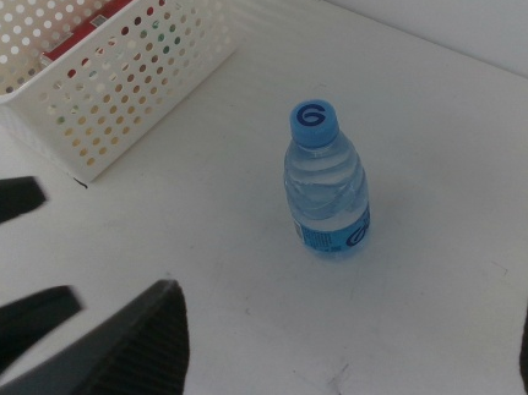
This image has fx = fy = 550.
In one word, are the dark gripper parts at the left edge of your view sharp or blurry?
Blurry
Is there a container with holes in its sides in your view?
Yes, a white container with holes in its sides is in view.
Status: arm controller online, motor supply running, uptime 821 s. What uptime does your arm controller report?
The arm controller reports an uptime of 821 s.
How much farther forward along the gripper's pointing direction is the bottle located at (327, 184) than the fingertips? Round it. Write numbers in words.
Twenty-six centimetres
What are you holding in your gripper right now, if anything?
nothing
